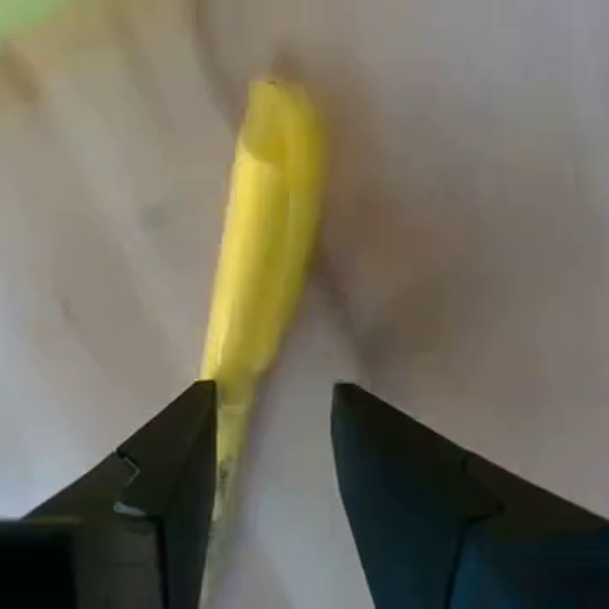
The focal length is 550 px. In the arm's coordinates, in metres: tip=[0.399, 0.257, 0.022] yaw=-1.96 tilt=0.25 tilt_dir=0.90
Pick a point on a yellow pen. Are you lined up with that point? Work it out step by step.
Yellow pen: at (264, 222)
Spot straight below the gripper: (281, 391)
Offset right in the picture ≈ -0.002 m
Offset up in the picture ≈ 0.037 m
Picture right, in the arm's axes = (cos(yaw), sin(yaw)) = (cos(-1.96), sin(-1.96)) = (-0.379, -0.925)
Picture up, in the arm's axes = (-sin(yaw), cos(yaw)) = (0.925, -0.379)
Move = offset right * picture right + offset up * picture up = -0.002 * (-0.379, -0.925) + 0.037 * (0.925, -0.379) = (0.035, -0.012) m
Goal = tip + move = (0.399, 0.257) + (0.035, -0.012) = (0.434, 0.245) m
Distance to move = sqrt(0.035^2 + (-0.012)^2) = 0.037 m
Lined up (within 0.02 m)? 0.037 >= 0.02, so no
